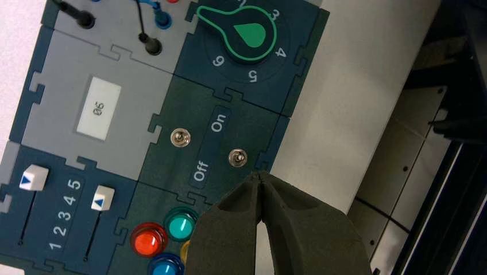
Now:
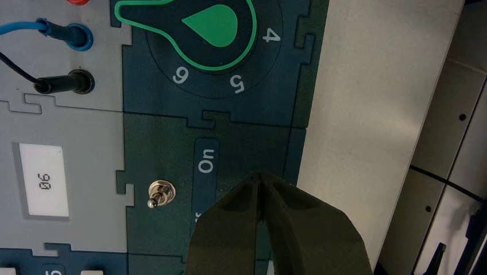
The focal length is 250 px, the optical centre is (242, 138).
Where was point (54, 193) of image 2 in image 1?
[101, 119]
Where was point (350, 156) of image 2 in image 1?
[315, 168]
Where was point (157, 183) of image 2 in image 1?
[179, 130]
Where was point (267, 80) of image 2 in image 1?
[272, 79]
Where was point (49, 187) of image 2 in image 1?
[99, 113]
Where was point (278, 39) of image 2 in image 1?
[285, 56]
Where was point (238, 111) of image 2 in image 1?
[248, 94]
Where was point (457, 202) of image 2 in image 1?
[395, 239]
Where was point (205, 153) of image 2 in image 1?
[219, 117]
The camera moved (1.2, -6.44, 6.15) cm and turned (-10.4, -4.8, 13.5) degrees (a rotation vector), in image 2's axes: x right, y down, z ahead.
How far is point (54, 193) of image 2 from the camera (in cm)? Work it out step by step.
Same point in image 1: (101, 119)
Lens distortion: small
With the camera's turn undone = (101, 119) rotated by (10.4, 4.8, -13.5) degrees = (119, 105)
Shift in y = 105 - 193 = -88 px
Pixels from centre = 105 - 138 = -33 px
Depth = (focal length * move down - pixels from centre * move ahead) / shift = (250 * (-6.44) - (-33) * 6.15) / (-88) = (-1610 - (-202.95)) / (-88) = -1407.05 / (-88) = 16.0 cm
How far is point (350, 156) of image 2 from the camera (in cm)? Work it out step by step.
Same point in image 1: (315, 168)
Lens distortion: small
With the camera's turn undone = (315, 168) rotated by (10.4, 4.8, -13.5) degrees = (338, 102)
Shift in y = 102 - 156 = -54 px
Pixels from centre = 102 - 138 = -36 px
Depth = (focal length * move down - pixels from centre * move ahead) / shift = (250 * (-6.44) - (-36) * 6.15) / (-54) = (-1610 - (-221.4)) / (-54) = -1388.6 / (-54) = 25.7 cm
